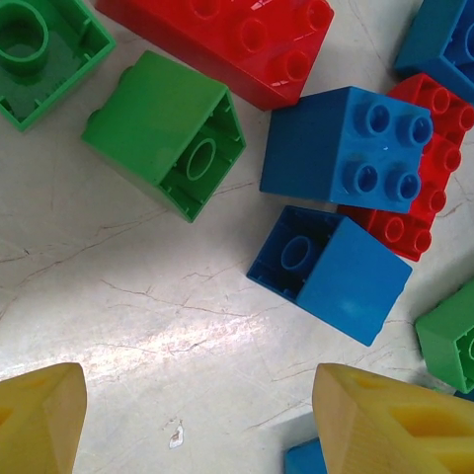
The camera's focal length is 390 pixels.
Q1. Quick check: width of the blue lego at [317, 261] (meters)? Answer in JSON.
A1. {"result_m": 0.031}

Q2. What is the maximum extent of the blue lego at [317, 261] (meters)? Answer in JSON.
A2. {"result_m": 0.049}

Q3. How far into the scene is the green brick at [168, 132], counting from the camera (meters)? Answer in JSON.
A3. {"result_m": 0.097}

